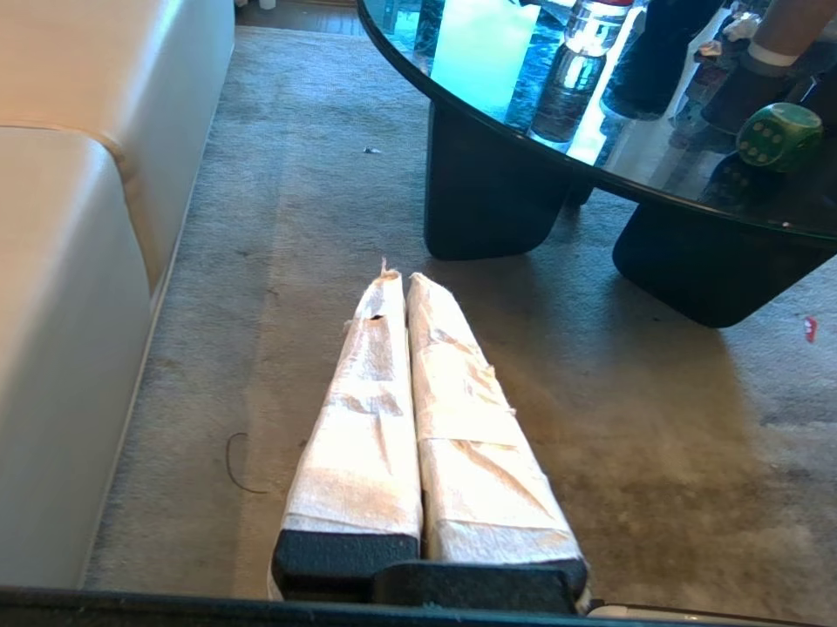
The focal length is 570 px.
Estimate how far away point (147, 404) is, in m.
0.830
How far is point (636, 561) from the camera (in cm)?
74.1
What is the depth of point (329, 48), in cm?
159.2
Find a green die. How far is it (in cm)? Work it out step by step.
Pixel: (779, 135)
Edge pixels: (763, 170), (796, 104)
Apparent size = √((796 - 763)² + (170 - 104)²) = 74 px
True size ≈ 6.7 cm
Distance from the camera = focal length · true size / apparent size = 570 · 6.7 / 74 = 51.6 cm
